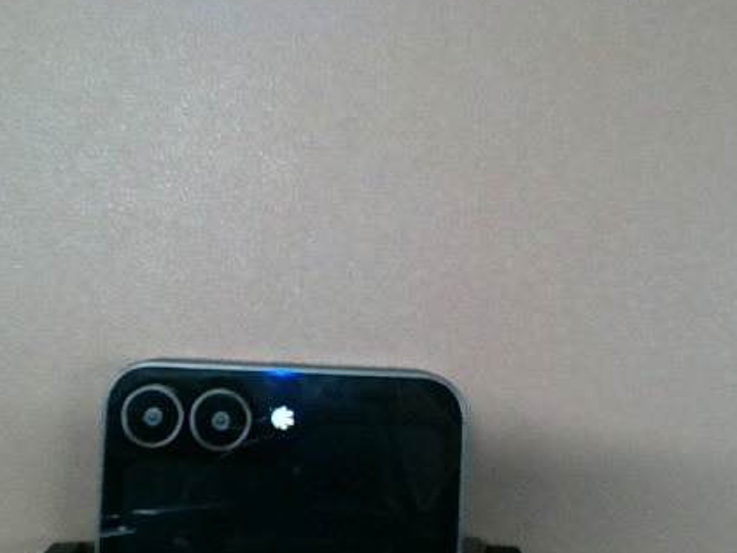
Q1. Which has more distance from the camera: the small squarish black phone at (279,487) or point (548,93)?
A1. Checking point (548,93) against the small squarish black phone at (279,487), the farther from the camera turns out to be point (548,93).

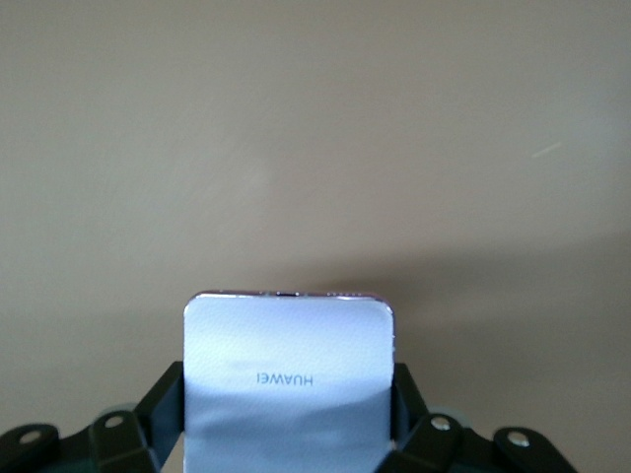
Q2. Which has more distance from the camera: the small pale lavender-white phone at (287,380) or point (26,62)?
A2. Checking point (26,62) against the small pale lavender-white phone at (287,380), the farther from the camera turns out to be point (26,62).

